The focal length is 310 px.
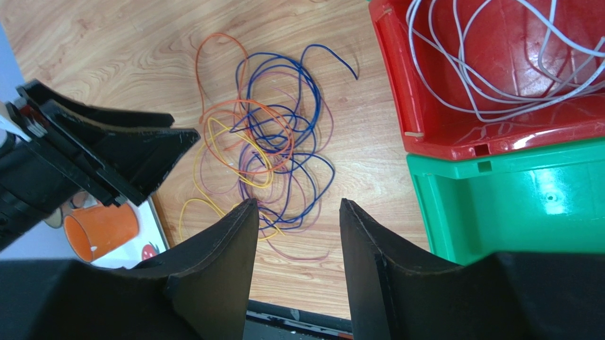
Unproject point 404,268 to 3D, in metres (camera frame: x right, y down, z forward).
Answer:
(0.021, 0.019, 0.059)

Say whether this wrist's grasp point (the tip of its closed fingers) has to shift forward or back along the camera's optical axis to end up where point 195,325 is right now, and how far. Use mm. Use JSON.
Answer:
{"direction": "back", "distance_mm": 85}

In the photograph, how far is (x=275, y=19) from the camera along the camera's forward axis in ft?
1.004

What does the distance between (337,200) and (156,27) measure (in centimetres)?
32.2

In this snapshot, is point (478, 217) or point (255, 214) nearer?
point (255, 214)

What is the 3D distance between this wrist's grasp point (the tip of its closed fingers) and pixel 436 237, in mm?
154

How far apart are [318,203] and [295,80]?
136 millimetres

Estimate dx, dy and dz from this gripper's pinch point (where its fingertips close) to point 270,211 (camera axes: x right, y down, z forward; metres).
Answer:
(-0.035, 0.037, 0.237)

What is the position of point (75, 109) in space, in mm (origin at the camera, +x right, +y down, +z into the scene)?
(-201, -54, 273)

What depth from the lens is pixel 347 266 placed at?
0.120 metres

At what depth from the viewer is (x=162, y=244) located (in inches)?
21.21

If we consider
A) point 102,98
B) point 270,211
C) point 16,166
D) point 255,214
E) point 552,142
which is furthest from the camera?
point 102,98

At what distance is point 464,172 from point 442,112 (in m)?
0.073

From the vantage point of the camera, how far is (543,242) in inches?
9.50

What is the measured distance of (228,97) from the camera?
1.205 feet

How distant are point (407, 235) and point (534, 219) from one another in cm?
10.4

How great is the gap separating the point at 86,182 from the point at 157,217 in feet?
0.920

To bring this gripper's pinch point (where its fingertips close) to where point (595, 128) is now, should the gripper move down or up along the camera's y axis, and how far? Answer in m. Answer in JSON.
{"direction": "up", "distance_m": 0.037}

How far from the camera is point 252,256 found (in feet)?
0.431

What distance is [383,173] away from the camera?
0.296 metres

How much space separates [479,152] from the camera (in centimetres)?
18.0

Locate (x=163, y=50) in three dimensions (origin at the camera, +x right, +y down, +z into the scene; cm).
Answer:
(-17.9, -15.7, 40.1)

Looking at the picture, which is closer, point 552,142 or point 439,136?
point 552,142

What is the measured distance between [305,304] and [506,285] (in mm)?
409

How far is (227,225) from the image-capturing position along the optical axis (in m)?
0.105

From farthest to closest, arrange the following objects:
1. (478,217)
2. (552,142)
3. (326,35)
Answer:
(326,35) → (478,217) → (552,142)

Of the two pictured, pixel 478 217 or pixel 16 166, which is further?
pixel 478 217
